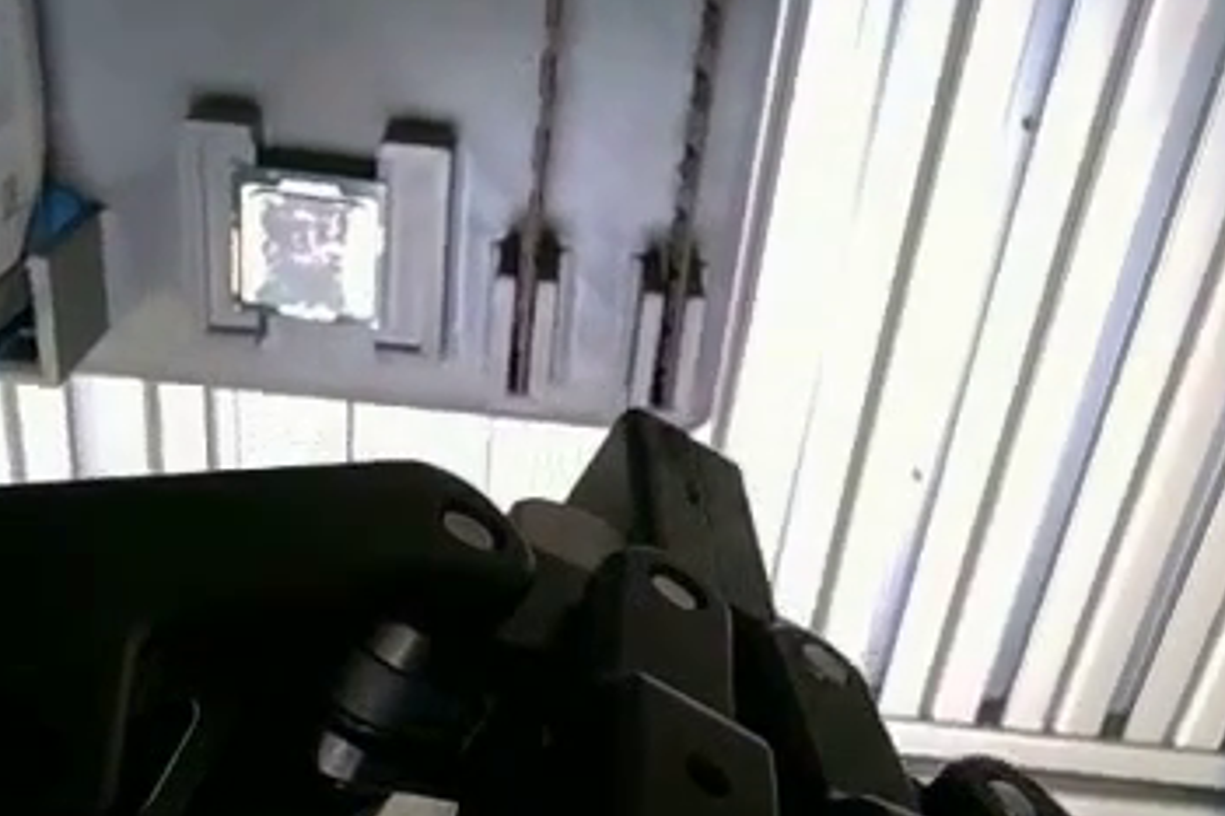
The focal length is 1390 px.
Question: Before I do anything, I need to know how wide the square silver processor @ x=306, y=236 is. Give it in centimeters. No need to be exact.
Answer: The square silver processor @ x=306, y=236: about 4 centimeters.

